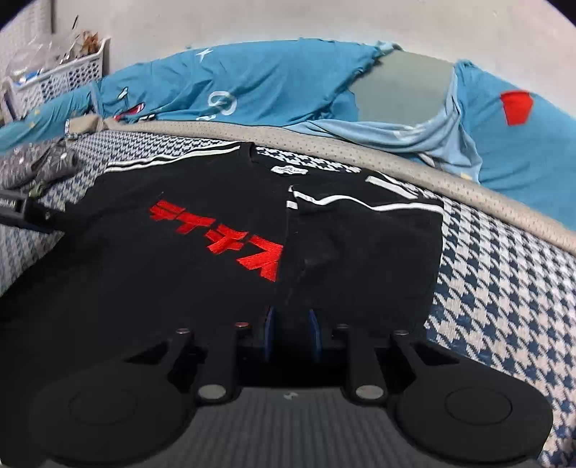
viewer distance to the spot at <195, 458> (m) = 0.035
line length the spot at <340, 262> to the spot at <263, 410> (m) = 0.166
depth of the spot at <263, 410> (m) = 0.051
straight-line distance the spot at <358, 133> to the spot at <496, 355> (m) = 0.307
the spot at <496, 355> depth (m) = 0.144
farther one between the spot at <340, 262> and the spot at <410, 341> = spot at <340, 262>
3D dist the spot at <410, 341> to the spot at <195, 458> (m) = 0.074
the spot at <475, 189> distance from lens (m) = 0.271
